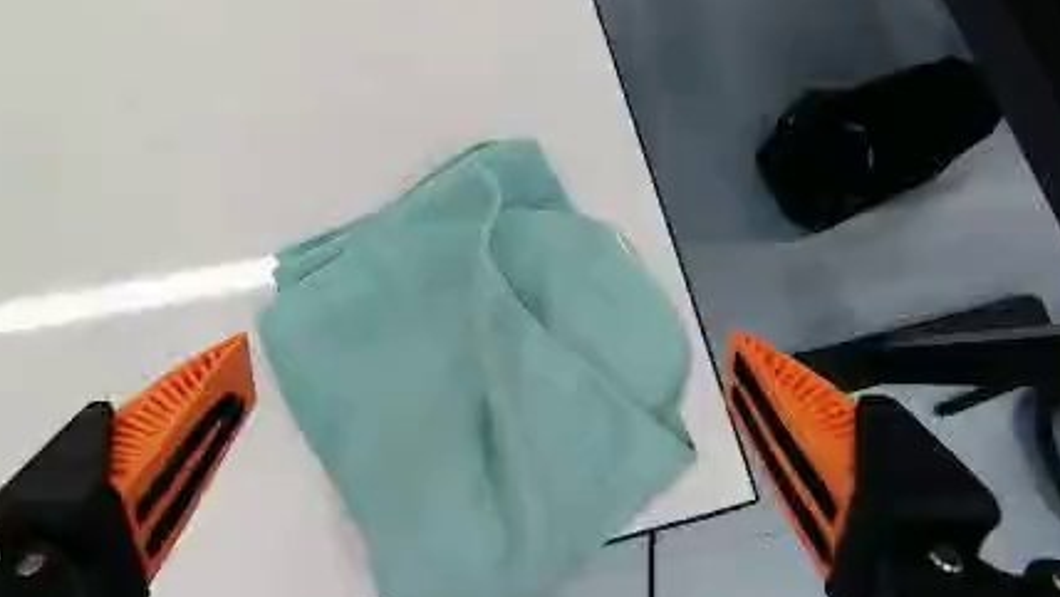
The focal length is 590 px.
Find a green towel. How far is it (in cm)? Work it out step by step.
Location: (476, 355)
Edges: (391, 203), (584, 558)
Size in the image = sqrt((584 - 391)**2 + (558 - 203)**2) = 404 px
Physical size ~ 20.6 cm
Distance from the camera = focal length * physical size / size in the image = 590 * 20.6 / 404 = 30.1 cm
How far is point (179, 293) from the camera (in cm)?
33.7
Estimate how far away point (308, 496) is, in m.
0.31
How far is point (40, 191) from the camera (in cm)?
34.9
